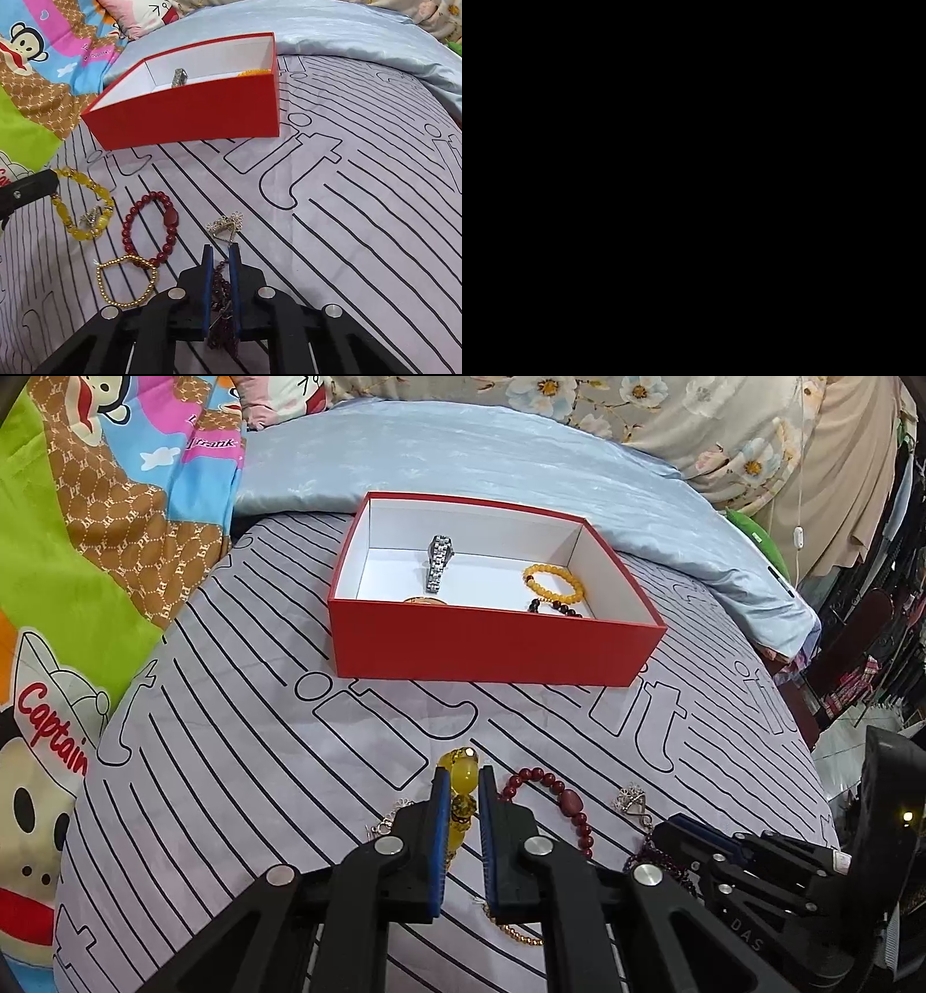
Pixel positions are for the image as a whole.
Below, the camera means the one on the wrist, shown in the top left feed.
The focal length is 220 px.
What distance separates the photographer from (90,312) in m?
0.126

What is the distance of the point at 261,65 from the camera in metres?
0.303

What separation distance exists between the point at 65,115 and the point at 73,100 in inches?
1.79

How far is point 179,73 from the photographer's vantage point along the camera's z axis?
11.84 inches

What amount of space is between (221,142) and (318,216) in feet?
0.384

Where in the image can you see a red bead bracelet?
(151, 229)

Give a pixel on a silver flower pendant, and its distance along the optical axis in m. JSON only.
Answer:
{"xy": [226, 227], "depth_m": 0.156}

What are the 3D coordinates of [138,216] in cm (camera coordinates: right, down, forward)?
(-8.2, 2.6, 18.0)

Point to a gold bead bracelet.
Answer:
[126,281]

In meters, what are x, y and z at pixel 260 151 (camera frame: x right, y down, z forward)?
(0.027, -0.032, 0.194)

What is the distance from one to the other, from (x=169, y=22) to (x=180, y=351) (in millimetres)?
1185

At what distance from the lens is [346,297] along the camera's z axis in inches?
4.20

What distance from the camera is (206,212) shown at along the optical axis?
6.62 inches

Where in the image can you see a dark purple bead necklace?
(222, 306)

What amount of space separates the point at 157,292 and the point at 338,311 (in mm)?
119

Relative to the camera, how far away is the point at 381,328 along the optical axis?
8.7 centimetres

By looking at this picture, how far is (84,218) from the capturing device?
0.629 ft

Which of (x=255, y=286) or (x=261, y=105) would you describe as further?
(x=261, y=105)

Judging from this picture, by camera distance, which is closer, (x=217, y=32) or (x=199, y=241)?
(x=199, y=241)

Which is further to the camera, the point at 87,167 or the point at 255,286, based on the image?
the point at 87,167

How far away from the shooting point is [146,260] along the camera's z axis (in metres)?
0.145
